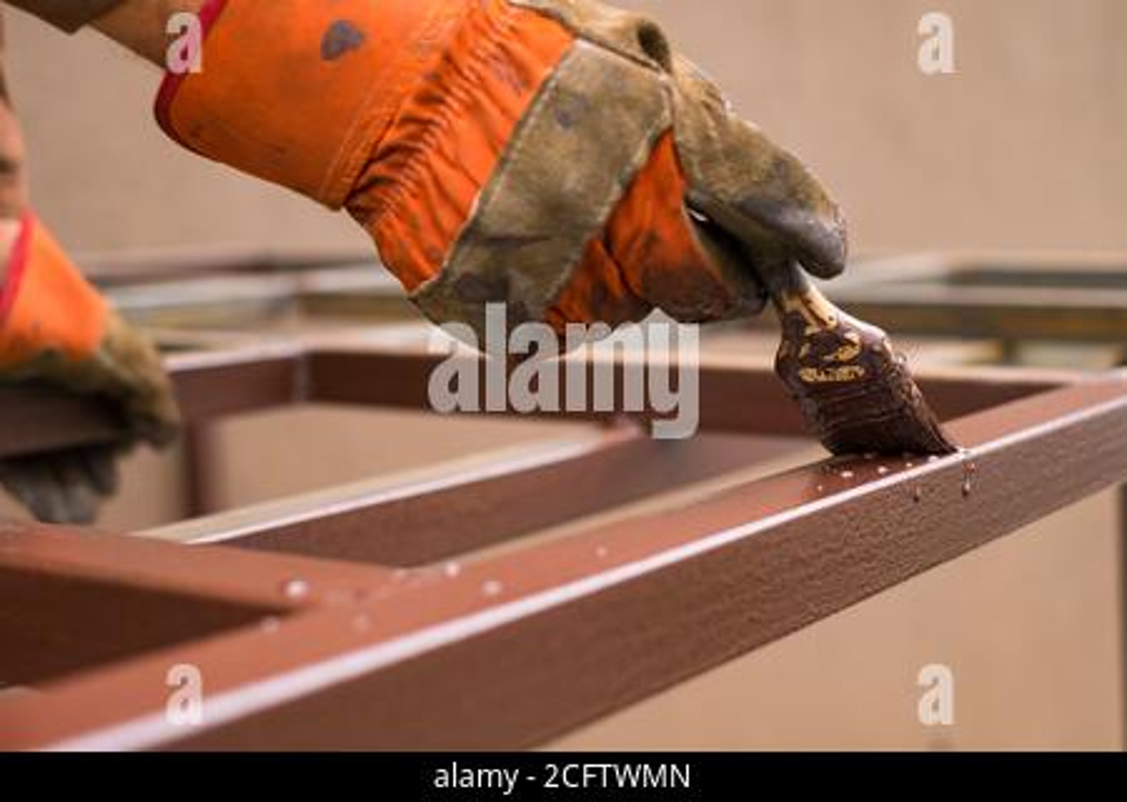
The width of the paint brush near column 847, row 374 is 0.05 metres.
